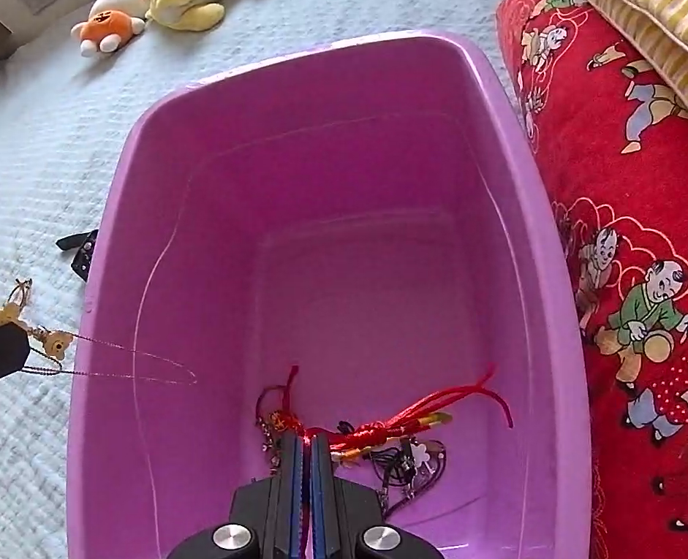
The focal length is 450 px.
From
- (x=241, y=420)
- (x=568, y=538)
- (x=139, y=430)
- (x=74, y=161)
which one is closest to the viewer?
(x=568, y=538)

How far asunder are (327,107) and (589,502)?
0.288 meters

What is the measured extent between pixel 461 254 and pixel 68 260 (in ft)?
1.585

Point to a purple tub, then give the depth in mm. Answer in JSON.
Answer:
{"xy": [104, 301], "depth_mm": 238}

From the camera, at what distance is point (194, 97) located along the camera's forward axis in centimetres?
29.3

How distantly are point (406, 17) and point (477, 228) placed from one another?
39.2 cm

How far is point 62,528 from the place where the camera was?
36.5 cm

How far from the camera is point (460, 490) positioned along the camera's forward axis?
0.308m

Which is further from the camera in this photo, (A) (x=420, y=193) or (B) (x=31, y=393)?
(B) (x=31, y=393)

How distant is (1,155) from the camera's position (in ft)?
2.345

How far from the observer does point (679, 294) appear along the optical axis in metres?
0.153

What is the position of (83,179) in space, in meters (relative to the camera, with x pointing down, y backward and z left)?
(-0.162, -0.574, 0.377)

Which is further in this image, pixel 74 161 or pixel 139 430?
pixel 74 161

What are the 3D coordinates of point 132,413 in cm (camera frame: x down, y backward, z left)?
(7.9, -24.2, 12.8)

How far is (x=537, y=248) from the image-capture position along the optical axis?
18.5 cm

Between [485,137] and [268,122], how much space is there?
159mm

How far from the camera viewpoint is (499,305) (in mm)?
269

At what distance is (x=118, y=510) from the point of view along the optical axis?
8.10 inches

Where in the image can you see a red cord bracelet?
(396, 421)
